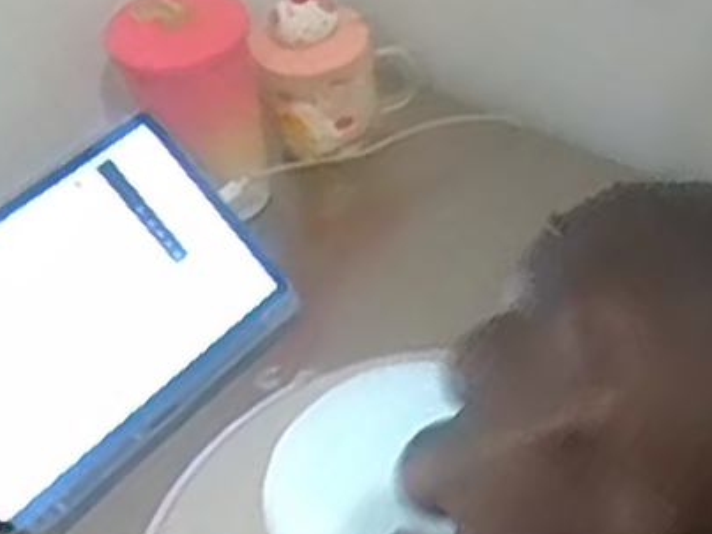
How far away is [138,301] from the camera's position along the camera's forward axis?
0.857m

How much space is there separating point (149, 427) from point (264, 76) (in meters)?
0.279

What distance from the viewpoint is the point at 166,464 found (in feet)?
2.779

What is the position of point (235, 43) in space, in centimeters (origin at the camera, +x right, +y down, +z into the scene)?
(-8.0, -15.3, 84.5)

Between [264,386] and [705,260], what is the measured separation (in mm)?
647

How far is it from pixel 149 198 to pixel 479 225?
1.174 feet

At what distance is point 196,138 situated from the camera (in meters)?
0.882

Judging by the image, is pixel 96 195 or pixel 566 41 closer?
pixel 96 195

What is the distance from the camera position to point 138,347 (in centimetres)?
85.3

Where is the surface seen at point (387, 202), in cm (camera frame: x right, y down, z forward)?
(3.0, -5.9, 110.5)

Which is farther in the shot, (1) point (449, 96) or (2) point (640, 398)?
(1) point (449, 96)

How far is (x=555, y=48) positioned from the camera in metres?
0.967

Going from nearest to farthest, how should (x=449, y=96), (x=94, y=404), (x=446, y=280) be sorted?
(x=94, y=404) < (x=449, y=96) < (x=446, y=280)

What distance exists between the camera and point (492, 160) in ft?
3.434

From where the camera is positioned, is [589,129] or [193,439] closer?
[193,439]

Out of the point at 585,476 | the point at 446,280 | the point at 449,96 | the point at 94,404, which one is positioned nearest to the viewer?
the point at 585,476

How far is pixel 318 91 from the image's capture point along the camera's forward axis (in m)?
0.946

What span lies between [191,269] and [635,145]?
388 mm

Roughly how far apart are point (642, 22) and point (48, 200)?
44.0 cm

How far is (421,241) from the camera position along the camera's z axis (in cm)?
113.7

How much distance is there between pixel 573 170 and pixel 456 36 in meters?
0.155

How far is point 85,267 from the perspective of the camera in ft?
2.781

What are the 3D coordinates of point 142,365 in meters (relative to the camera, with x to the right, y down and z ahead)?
(-0.140, 0.065, 0.852)
